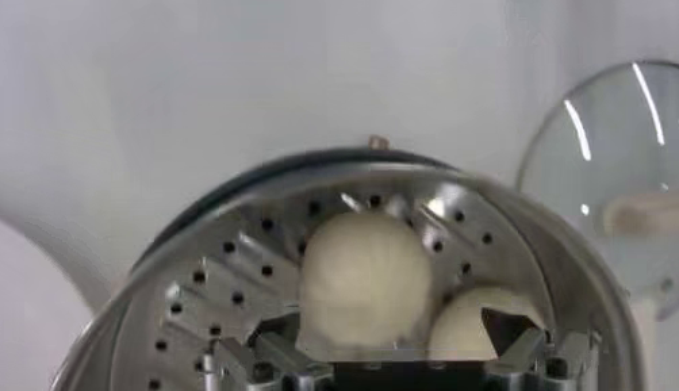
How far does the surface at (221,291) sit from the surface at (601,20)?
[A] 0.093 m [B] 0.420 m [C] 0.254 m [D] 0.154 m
[B] 0.420 m
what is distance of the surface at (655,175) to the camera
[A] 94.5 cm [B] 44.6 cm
[B] 44.6 cm
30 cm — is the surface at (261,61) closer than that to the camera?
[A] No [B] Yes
[A] No
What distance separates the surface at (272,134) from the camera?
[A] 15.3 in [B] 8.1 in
[A] 15.3 in
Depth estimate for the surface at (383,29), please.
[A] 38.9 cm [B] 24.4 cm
[A] 38.9 cm
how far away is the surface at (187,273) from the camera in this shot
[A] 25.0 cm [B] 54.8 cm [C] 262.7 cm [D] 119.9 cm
[A] 25.0 cm
